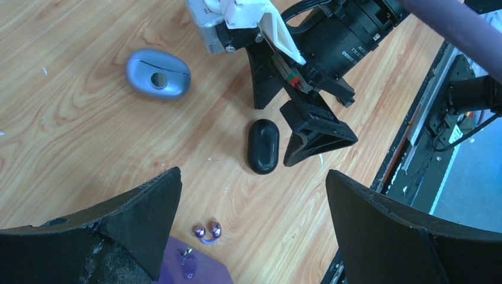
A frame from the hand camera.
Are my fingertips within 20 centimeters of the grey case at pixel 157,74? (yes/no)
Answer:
Yes.
